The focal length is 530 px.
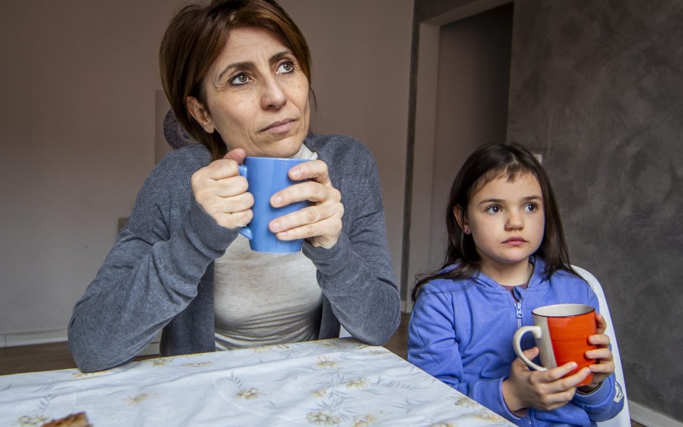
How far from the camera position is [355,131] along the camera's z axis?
4055 mm

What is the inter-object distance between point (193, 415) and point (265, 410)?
0.08m

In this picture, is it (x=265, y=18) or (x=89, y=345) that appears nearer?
(x=89, y=345)

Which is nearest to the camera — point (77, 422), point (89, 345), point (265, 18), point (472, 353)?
point (77, 422)

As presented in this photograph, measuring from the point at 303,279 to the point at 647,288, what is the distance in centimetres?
192

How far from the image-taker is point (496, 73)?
4348 mm

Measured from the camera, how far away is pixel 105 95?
3242 mm

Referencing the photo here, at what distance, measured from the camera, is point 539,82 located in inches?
112

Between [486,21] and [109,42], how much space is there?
2.83 meters

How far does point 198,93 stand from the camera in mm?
978

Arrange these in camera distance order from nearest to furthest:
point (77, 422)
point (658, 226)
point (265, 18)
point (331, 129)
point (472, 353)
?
point (77, 422)
point (265, 18)
point (472, 353)
point (658, 226)
point (331, 129)

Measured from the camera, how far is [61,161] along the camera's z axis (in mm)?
3195

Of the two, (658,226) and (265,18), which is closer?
(265,18)

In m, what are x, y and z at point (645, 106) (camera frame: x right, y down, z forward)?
(1.33, -0.47, 2.34)

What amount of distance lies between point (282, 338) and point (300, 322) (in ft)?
0.16

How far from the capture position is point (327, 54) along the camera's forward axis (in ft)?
12.7

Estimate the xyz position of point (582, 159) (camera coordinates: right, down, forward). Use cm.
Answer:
(118, -26, 262)

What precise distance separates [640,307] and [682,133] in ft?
2.54

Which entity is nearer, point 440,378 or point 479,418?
point 479,418

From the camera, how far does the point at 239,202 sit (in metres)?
0.65

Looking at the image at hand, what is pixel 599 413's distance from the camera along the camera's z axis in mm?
948

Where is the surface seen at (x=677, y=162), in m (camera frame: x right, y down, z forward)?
(1.39, -0.21, 2.21)

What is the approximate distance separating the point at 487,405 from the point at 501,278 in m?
0.31
